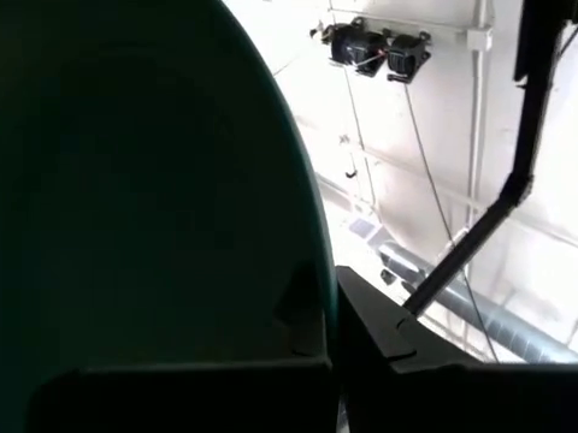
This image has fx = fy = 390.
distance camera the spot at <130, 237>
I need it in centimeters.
17.5
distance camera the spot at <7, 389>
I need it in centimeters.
19.4
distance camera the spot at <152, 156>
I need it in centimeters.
16.5
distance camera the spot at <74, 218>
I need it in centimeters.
18.9
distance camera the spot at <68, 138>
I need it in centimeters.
18.8
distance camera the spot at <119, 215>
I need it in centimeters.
17.7
